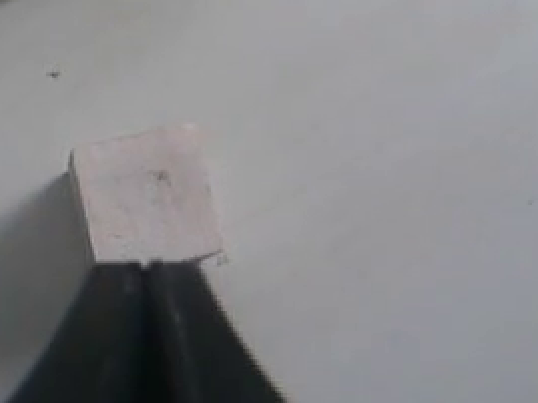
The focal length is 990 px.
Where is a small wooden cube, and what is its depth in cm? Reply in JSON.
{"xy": [143, 197], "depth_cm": 29.7}
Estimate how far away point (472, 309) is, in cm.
33.6
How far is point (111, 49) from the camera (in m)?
0.35
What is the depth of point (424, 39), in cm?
36.3
